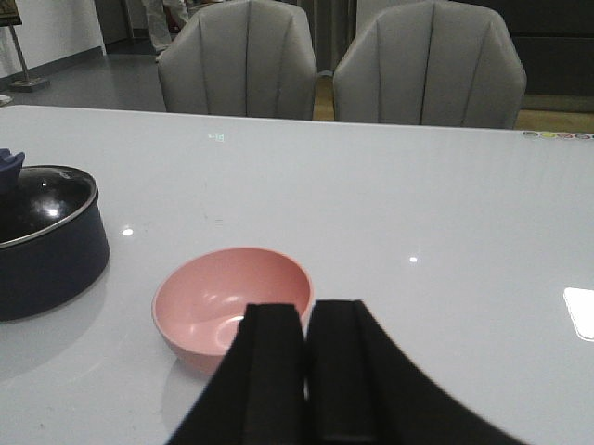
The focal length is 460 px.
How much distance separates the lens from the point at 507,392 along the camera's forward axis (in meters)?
0.363

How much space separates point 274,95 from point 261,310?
1300mm

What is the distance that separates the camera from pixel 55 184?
20.10 inches

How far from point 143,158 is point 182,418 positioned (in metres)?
0.527

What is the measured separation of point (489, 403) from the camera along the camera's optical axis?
1.166 ft

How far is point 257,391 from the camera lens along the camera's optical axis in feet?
0.258

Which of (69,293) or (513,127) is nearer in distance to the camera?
(69,293)

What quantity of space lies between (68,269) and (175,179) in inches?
10.95

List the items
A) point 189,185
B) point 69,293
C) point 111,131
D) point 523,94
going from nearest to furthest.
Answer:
1. point 69,293
2. point 189,185
3. point 111,131
4. point 523,94

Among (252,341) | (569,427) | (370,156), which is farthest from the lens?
(370,156)

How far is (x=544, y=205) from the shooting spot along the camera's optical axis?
0.605m

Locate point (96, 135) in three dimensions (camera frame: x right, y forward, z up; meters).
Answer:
(-0.380, 0.882, 0.146)

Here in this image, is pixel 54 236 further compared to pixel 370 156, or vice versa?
pixel 370 156

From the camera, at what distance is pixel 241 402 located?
76 mm

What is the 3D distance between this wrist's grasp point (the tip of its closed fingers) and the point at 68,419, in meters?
0.323

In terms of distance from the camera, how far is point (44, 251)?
0.429 metres

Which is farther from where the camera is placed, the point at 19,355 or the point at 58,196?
the point at 58,196

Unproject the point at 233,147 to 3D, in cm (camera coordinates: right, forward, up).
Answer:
(-10.8, 81.1, 11.3)

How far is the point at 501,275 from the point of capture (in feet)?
1.593

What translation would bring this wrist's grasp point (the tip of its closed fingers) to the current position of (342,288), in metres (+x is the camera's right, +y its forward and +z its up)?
(0.048, 0.359, -0.048)

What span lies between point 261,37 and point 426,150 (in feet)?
2.505

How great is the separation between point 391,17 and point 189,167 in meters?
0.779

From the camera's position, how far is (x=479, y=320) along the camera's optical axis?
432 mm

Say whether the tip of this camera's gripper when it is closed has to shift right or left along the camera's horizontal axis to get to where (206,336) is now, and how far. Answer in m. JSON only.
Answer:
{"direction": "left", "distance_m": 0.081}

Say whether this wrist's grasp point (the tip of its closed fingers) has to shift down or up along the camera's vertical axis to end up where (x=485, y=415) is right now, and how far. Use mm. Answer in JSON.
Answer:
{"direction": "down", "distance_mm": 121}

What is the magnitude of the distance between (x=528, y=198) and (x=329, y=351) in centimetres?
61.9

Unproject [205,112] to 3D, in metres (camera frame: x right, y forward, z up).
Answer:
(-0.274, 1.416, 0.307)
